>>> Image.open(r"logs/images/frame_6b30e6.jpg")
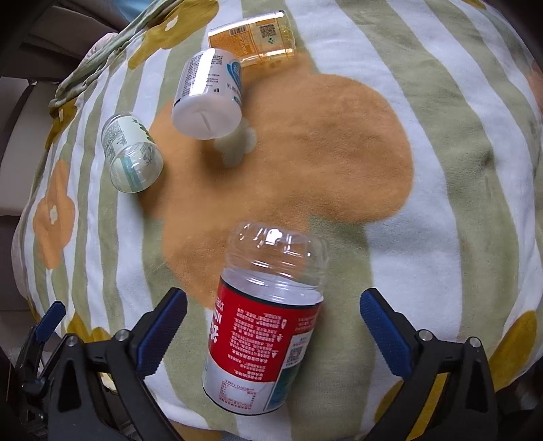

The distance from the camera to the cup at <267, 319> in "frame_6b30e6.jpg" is 10 centimeters.
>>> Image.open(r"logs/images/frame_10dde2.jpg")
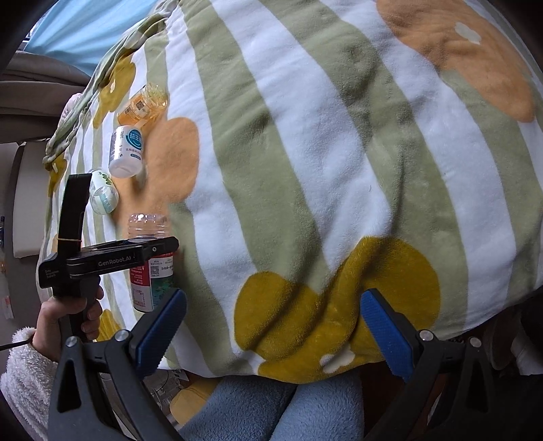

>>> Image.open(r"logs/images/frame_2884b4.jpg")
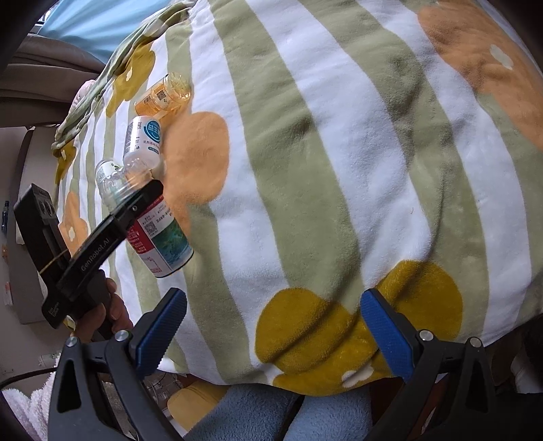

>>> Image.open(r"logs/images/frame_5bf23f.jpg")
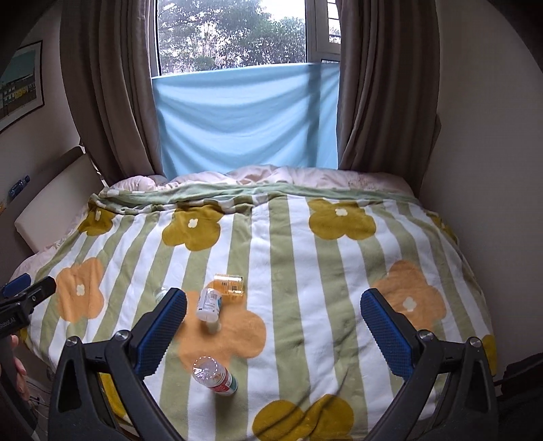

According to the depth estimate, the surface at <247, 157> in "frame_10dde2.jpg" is 20 centimeters from the camera.
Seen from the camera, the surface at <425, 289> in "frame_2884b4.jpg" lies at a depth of 14 centimeters.
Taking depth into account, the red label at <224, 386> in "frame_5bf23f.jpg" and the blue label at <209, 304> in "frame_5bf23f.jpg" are 21 centimeters apart.
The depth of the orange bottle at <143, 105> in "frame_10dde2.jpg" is 24 centimeters.
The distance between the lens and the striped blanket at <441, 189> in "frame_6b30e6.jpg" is 11 centimeters.
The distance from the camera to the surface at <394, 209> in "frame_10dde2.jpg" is 15 centimeters.
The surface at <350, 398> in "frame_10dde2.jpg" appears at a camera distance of 24 centimeters.
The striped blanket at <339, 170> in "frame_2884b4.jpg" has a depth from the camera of 16 centimeters.
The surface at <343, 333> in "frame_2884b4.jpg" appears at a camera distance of 17 centimeters.
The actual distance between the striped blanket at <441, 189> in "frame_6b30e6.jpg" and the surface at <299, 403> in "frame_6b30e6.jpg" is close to 21 centimeters.
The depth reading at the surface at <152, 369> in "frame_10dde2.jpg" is 6 centimeters.
